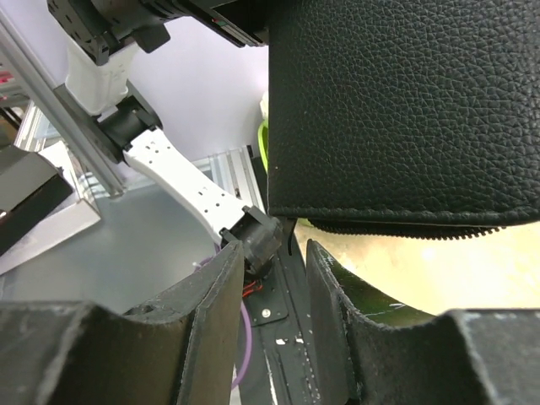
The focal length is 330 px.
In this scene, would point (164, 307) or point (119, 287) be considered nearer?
point (164, 307)

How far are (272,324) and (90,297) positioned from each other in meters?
0.326

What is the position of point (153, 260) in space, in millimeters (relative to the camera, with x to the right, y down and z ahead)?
(-228, 97, 610)

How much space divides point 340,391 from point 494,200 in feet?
0.199

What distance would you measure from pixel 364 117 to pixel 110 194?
0.712m

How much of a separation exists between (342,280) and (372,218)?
0.023 m

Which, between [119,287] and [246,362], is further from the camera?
[119,287]

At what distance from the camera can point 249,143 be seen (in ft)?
2.465

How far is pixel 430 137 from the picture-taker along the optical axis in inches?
3.74

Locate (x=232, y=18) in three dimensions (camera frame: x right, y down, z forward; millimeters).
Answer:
(-22, -94, 164)

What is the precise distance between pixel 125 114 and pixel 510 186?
492 mm

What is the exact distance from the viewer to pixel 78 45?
310 millimetres

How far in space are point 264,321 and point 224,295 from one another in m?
0.458

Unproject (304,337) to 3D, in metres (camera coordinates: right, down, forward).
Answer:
(0.043, 0.201, 0.514)

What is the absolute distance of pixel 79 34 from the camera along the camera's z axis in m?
0.267

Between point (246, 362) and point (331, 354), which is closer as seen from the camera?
point (331, 354)

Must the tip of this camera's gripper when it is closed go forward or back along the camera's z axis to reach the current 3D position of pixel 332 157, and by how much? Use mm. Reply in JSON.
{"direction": "back", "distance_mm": 34}

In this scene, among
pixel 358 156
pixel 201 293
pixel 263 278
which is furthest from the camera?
pixel 263 278

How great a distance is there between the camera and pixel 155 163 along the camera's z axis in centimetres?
47.3

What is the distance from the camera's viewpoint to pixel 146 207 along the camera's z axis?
2.242 ft

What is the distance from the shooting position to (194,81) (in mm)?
597

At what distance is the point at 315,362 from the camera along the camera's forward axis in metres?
0.486

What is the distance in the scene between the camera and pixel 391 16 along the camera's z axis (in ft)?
0.345

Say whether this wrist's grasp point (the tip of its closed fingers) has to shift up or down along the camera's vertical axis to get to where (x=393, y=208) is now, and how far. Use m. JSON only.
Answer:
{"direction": "up", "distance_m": 0.018}

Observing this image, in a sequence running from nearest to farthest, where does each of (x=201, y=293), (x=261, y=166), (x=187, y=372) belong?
(x=187, y=372), (x=201, y=293), (x=261, y=166)

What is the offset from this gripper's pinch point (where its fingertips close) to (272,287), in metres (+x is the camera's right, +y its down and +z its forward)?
(-0.006, 0.115, 0.406)

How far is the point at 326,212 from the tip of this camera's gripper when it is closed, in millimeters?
42
